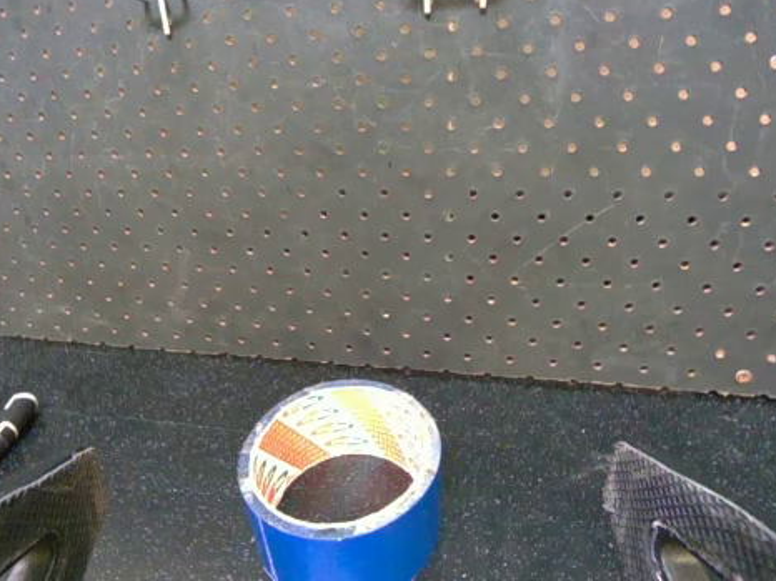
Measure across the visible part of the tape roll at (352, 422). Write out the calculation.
Real size ≈ 8.3 cm
Edges: (238, 480), (440, 480)
Size in the image = 440 − 238 = 202 px
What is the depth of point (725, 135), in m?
0.266
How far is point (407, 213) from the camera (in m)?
0.320
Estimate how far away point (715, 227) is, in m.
0.282
